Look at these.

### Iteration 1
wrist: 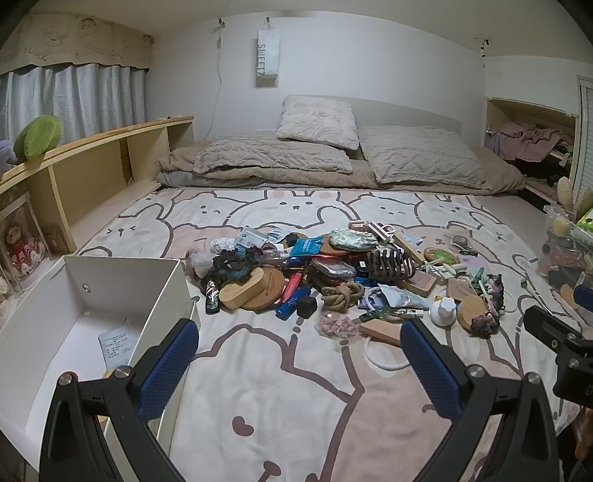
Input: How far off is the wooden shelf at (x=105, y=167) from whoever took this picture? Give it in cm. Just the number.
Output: 79
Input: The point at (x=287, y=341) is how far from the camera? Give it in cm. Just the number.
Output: 33
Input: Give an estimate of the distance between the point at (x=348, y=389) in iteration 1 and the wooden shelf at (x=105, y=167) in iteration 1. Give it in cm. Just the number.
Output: 120

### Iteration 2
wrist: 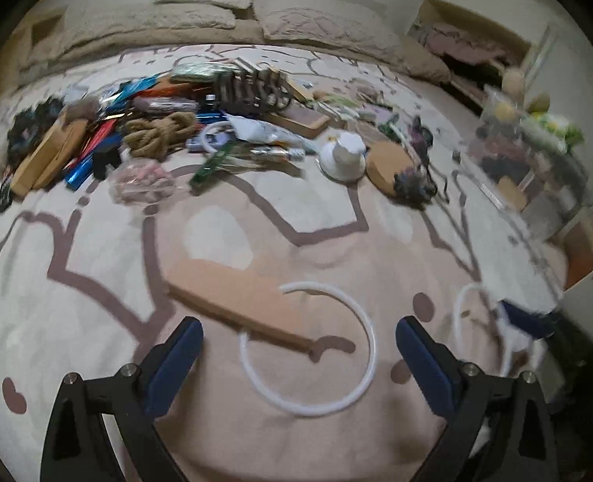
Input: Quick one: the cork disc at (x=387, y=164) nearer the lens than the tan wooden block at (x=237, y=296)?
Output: no
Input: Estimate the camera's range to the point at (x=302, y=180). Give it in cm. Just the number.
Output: 22
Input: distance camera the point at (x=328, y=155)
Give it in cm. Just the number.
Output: 23

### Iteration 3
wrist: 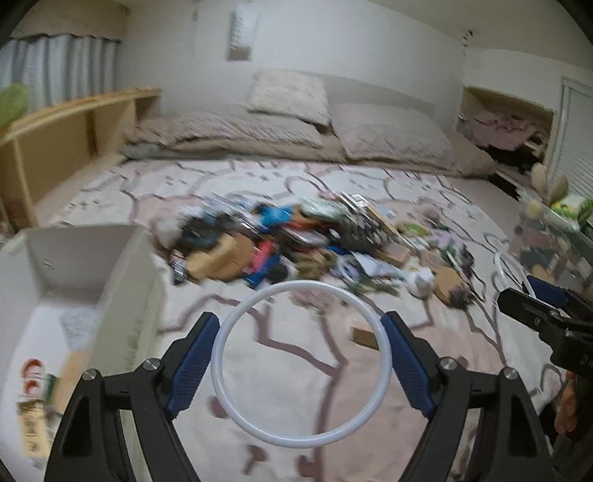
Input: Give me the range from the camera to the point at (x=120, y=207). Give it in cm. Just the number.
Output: 50

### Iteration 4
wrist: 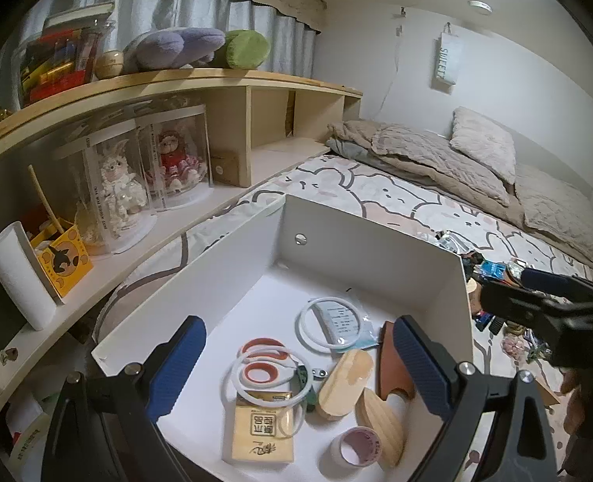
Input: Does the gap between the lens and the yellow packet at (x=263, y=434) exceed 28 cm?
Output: no
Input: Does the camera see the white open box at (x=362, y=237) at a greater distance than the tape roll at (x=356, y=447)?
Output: yes
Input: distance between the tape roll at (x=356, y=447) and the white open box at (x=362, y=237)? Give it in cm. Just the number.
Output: 26

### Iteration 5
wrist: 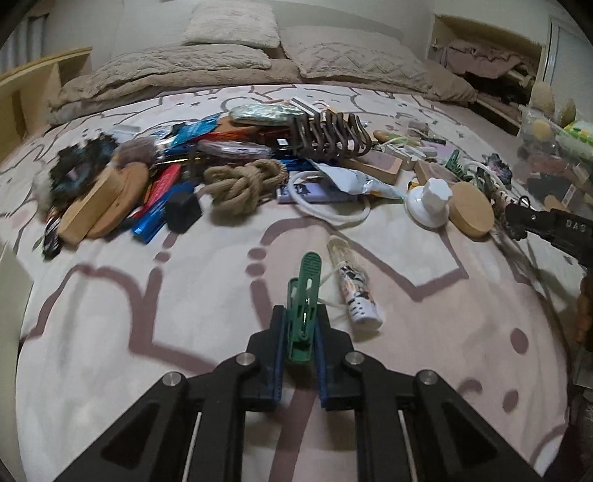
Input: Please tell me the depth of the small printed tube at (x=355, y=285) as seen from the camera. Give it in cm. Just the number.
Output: 14
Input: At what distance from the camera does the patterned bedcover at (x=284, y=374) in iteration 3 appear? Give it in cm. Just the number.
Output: 24
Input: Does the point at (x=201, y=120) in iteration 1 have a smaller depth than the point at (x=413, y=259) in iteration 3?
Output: no

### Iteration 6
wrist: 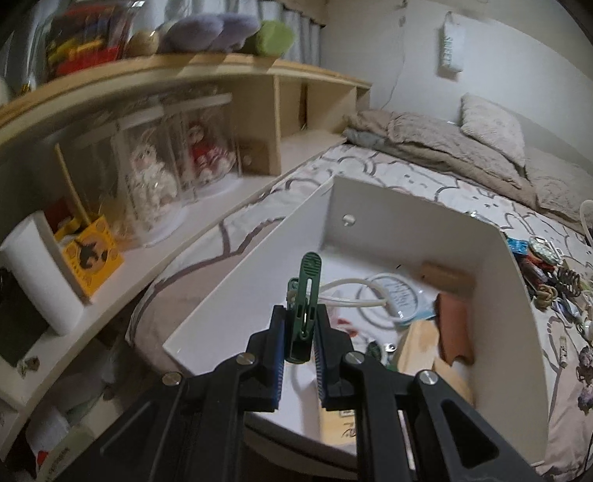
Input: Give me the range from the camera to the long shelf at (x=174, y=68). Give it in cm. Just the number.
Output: 23
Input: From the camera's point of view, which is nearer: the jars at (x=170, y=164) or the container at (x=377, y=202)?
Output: container
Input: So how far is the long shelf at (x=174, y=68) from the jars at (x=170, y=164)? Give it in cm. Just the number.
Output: 20
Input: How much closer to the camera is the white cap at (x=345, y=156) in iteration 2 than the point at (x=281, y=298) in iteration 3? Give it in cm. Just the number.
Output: 13
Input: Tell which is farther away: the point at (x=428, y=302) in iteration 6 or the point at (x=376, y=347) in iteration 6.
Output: point at (x=428, y=302) in iteration 6
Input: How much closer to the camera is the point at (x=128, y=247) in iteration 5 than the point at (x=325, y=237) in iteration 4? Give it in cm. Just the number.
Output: 18
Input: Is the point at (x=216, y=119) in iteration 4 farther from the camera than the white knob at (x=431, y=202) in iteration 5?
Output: yes
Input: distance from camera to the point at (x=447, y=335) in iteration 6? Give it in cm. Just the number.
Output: 23
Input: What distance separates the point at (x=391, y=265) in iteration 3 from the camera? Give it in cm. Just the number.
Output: 43
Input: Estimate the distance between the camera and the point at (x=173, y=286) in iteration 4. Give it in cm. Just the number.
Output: 18
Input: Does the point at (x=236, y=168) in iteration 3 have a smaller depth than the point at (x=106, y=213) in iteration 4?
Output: no
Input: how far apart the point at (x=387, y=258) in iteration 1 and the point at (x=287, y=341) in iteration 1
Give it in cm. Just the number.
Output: 25
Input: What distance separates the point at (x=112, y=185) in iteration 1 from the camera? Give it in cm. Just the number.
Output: 86
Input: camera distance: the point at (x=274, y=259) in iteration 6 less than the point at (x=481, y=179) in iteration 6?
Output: yes
